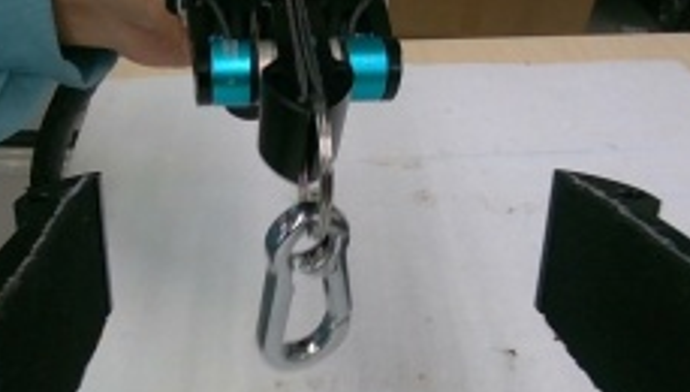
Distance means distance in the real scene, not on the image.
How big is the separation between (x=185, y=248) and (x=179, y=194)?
54mm

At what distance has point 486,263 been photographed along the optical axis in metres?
0.397

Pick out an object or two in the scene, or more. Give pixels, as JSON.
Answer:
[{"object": "thin metal ring", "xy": [317, 149]}, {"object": "silver carabiner", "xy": [302, 300]}]

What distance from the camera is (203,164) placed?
0.457 metres

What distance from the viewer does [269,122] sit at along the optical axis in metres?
0.142

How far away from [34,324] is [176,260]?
31.2 centimetres

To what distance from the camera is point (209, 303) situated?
14.05 inches

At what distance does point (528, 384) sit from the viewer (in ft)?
1.090

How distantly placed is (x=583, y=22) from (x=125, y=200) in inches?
82.21

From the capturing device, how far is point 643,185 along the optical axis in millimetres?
467

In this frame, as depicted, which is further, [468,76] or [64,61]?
[468,76]

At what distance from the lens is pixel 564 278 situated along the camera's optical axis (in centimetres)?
11.4

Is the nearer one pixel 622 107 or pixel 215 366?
pixel 215 366

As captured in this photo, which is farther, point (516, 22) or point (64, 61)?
point (516, 22)

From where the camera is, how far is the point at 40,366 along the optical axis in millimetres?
77

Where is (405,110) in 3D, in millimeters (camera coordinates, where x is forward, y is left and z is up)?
(528, -46, 68)

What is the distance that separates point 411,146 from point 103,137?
0.230 m

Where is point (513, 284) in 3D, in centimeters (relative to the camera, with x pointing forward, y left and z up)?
(38.5, -9.3, -5.0)
